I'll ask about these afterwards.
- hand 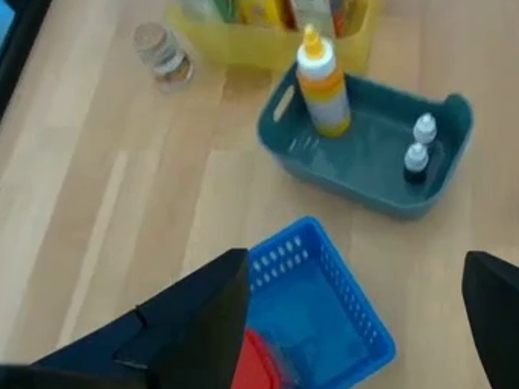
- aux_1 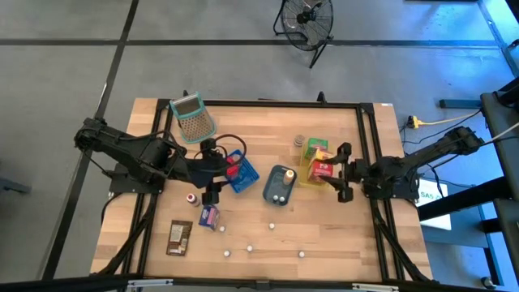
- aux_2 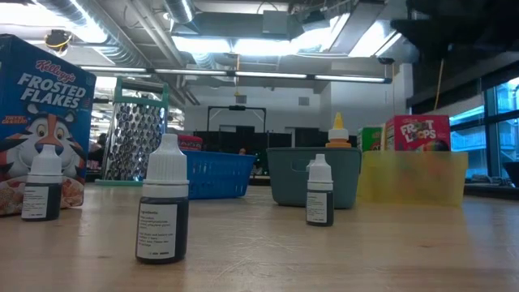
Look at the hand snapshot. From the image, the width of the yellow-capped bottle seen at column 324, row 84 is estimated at 3.6 centimeters.
